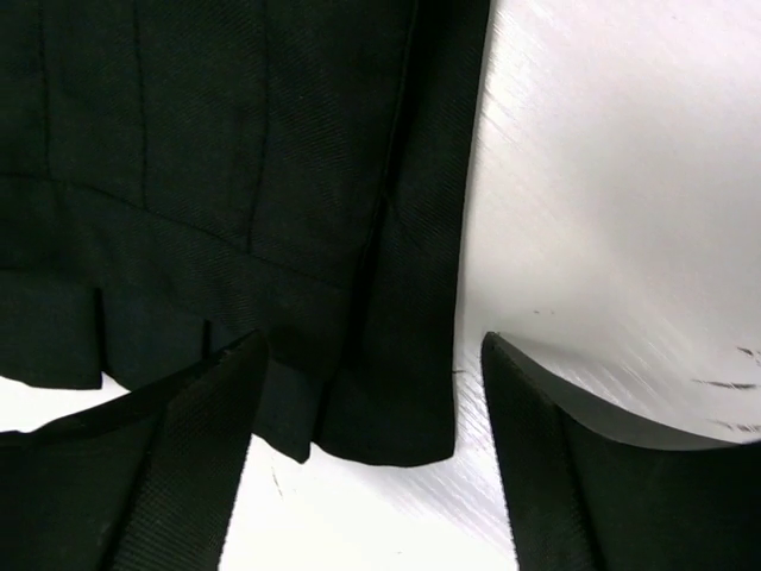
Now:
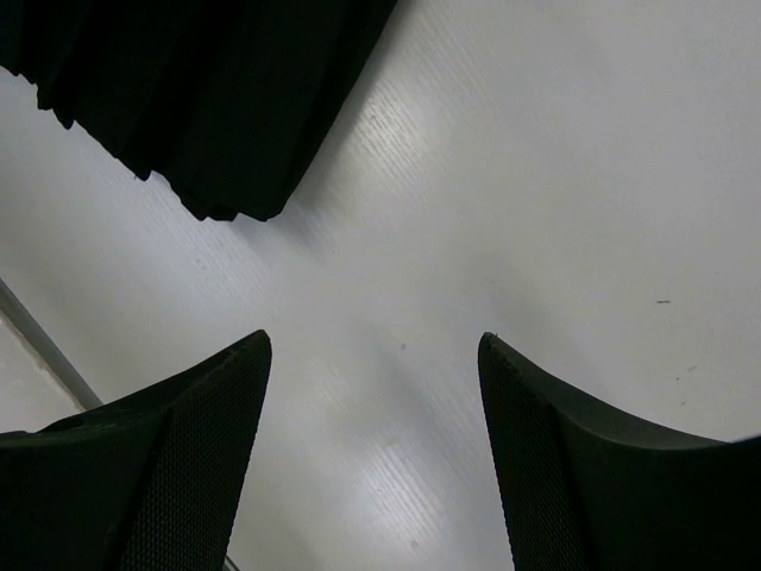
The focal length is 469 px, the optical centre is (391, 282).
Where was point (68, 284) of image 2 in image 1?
out of view
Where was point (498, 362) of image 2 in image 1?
on the gripper
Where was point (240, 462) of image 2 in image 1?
on the gripper
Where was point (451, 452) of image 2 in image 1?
out of view
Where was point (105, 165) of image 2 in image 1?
out of view
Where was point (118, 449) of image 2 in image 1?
on the gripper
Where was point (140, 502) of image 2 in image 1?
on the gripper
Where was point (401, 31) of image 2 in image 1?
out of view
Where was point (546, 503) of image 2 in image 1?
on the gripper
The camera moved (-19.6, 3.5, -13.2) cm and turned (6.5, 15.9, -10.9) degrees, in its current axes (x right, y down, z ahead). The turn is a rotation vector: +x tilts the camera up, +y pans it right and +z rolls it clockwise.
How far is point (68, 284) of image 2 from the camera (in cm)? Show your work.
Same point in image 1: out of view, so can't triangulate
Depth by eye ≈ 30.8 cm
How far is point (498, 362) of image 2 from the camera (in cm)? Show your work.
Same point in image 1: it moves with the camera, so can't triangulate
Depth by eye ≈ 11.8 cm
